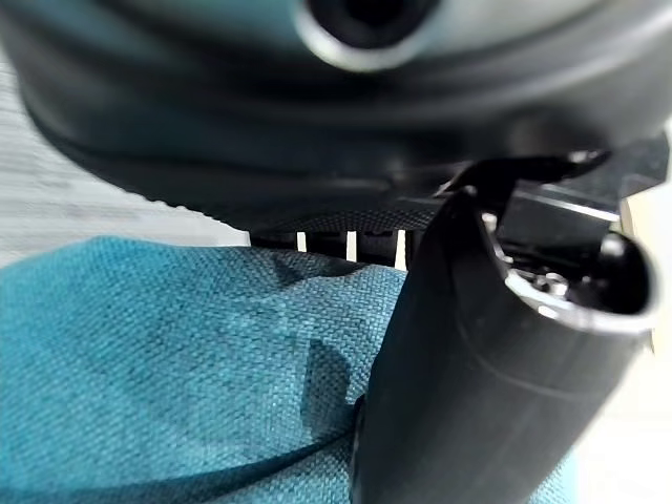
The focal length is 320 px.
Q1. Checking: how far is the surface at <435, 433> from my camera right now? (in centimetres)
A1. 6.4 centimetres.

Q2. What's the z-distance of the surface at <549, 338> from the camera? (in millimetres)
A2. 49 millimetres.

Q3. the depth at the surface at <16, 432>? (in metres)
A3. 0.072 metres.

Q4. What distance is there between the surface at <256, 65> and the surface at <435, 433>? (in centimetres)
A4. 7.1 centimetres.

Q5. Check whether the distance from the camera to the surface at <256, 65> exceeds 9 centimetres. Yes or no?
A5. No.

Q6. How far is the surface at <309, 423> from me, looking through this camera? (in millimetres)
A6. 79 millimetres.

